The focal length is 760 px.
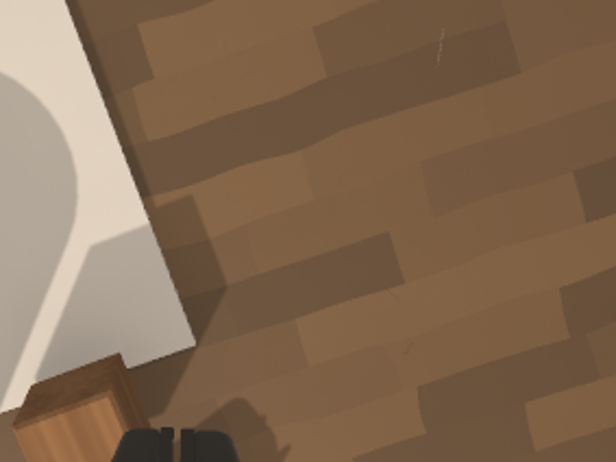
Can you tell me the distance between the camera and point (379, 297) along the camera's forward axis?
251 mm

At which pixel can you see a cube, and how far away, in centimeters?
[77, 430], 21.0 centimeters

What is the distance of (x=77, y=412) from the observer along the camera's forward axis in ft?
0.686

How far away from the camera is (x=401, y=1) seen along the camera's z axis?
23.1 centimetres

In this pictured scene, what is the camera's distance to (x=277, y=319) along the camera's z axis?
0.811 ft

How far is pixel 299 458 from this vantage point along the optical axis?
0.259 meters

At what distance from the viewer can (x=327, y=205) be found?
0.242 metres

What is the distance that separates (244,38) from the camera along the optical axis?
22.6 cm

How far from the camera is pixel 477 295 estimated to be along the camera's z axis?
25.6 cm
